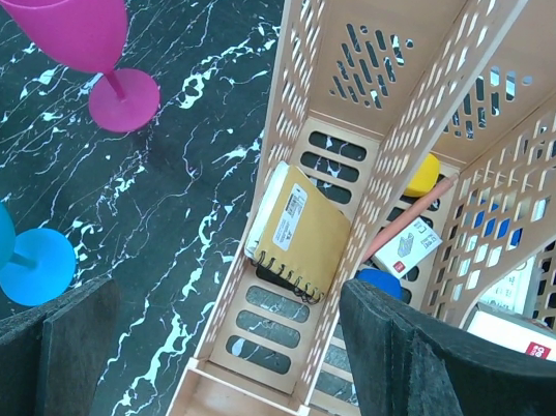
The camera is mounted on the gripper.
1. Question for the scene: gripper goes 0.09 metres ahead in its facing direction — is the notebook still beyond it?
Yes
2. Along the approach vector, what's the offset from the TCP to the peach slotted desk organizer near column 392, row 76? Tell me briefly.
0.225 metres forward.
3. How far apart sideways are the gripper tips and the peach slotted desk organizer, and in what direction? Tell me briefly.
From here, 0.129 metres to the right.
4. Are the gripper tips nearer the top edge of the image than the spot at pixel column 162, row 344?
Yes.
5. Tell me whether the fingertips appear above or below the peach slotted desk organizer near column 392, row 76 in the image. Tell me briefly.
In the image, the fingertips are below the peach slotted desk organizer near column 392, row 76.
